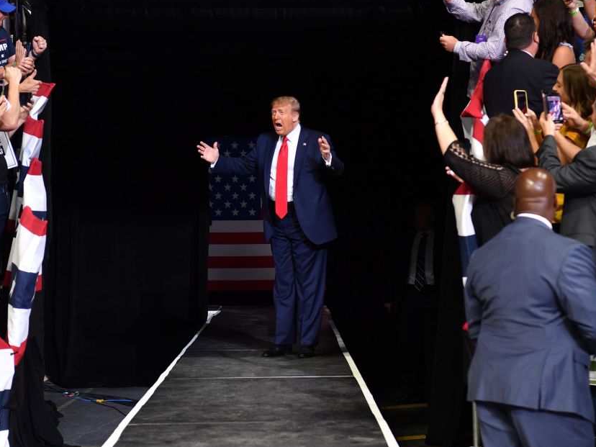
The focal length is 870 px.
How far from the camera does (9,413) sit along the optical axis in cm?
462

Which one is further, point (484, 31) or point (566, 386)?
point (484, 31)

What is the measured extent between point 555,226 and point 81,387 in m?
5.38

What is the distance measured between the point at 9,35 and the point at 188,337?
140 inches

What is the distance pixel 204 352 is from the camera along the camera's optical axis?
257 inches

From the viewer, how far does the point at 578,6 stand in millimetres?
6287

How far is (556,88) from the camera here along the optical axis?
4305mm

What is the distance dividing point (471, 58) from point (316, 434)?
2.44m

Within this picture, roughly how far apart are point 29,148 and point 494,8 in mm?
3038

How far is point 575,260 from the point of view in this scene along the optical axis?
3.04 meters

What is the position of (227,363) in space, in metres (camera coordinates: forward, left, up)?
(5.96, 0.48, -0.96)

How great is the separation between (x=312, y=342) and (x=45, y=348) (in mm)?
3229

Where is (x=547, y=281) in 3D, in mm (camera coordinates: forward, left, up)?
(3066, -869, -201)

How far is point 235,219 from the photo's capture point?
36.9 feet

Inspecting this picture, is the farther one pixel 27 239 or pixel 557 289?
pixel 27 239

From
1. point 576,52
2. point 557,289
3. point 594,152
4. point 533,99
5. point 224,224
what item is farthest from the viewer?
point 224,224

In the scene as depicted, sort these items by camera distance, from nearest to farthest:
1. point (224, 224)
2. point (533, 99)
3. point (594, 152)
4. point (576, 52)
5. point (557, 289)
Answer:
point (557, 289) < point (594, 152) < point (533, 99) < point (576, 52) < point (224, 224)

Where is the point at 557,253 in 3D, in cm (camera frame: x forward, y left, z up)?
(307, -90, -10)

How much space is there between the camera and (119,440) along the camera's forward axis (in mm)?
3964

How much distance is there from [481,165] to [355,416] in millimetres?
1419

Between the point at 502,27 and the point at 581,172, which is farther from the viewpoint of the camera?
the point at 502,27

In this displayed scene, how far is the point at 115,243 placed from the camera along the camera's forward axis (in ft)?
27.6

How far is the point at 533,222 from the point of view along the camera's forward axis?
10.4 ft
